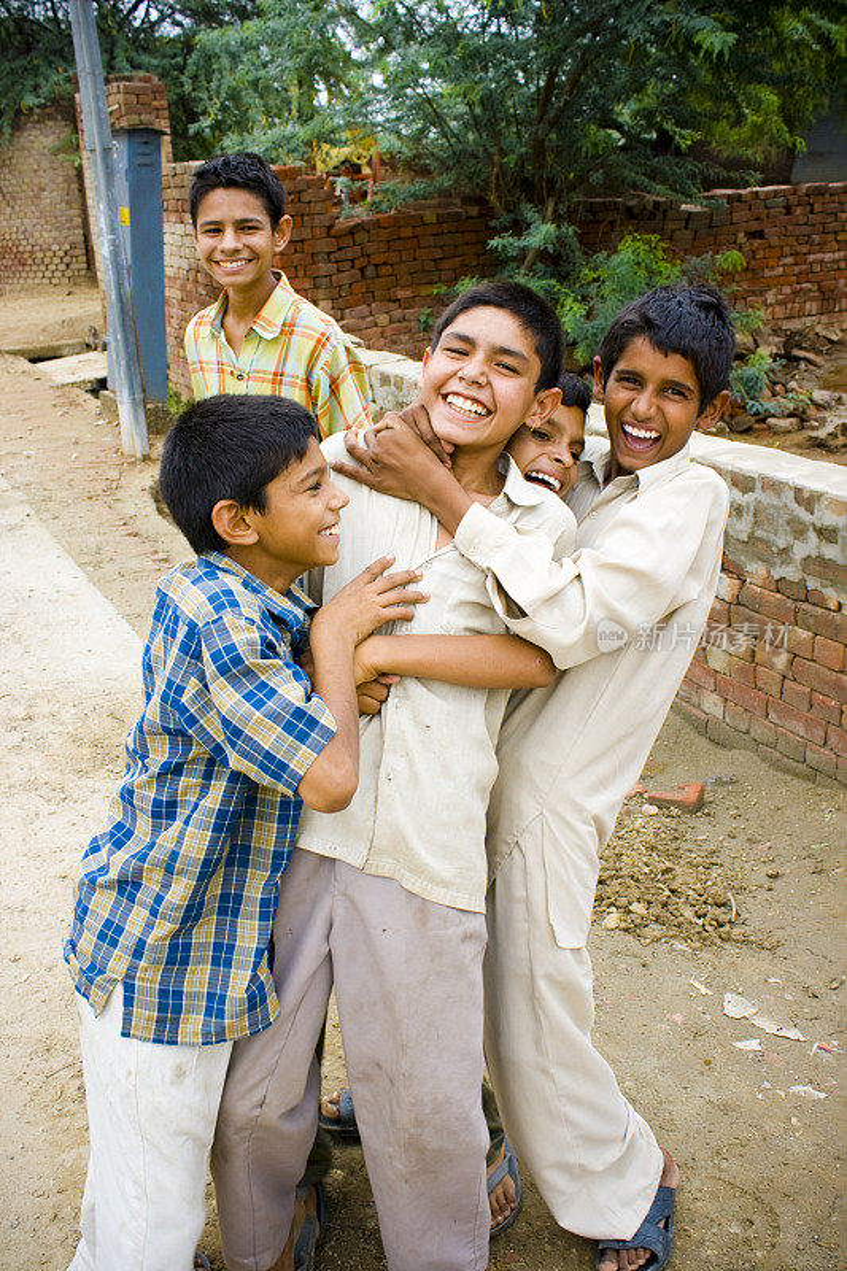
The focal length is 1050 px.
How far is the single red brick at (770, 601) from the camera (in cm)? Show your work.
Opposite edges: (739, 593), (795, 614)
Actual size ≈ 22.0 cm
Apparent size = √((795 − 739)² + (614 − 593)²) = 60 px
Depth = focal length × actual size ÷ apparent size = 1050 × 22.0 ÷ 60 = 385.0 cm
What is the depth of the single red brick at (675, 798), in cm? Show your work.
Opposite edges: (645, 798), (705, 793)
Actual size ≈ 22.6 cm
Apparent size = √((705 − 645)² + (798 − 793)²) = 60 px
Depth = focal length × actual size ÷ apparent size = 1050 × 22.6 ÷ 60 = 395.5 cm
